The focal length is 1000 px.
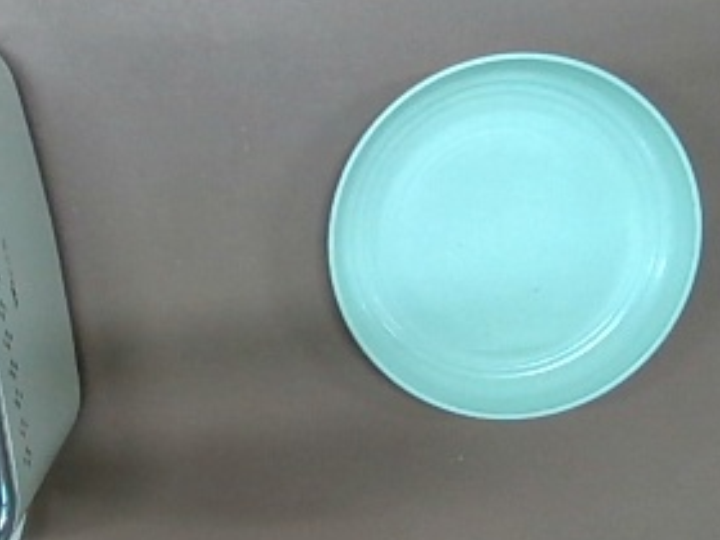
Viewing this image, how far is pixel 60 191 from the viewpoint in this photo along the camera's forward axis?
539 mm

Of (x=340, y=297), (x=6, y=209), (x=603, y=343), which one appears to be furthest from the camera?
(x=603, y=343)

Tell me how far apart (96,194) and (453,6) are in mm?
219

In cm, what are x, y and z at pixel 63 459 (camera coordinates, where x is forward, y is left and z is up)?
(56.7, 17.4, -11.1)

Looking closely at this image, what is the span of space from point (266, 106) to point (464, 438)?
0.222 meters

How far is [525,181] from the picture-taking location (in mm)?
564

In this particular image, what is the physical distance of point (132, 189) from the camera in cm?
54.4

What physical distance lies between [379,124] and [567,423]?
20.7 cm

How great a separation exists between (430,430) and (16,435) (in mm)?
264

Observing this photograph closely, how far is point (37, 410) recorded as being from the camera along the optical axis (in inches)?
17.30

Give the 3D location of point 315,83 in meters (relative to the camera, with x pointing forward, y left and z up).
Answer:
(0.546, 0.025, 0.102)

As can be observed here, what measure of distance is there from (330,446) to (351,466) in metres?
0.018

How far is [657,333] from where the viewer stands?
1.881 ft

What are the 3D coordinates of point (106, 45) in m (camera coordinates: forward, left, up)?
(0.528, 0.138, 0.123)

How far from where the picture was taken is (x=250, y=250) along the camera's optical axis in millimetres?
558

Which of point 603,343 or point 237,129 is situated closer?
point 237,129

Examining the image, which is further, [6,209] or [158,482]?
[158,482]

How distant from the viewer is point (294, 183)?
554 mm

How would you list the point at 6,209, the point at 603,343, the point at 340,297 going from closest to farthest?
1. the point at 6,209
2. the point at 340,297
3. the point at 603,343

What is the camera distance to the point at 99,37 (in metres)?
0.527

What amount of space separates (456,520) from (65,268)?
0.890 ft

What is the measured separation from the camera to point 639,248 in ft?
1.885
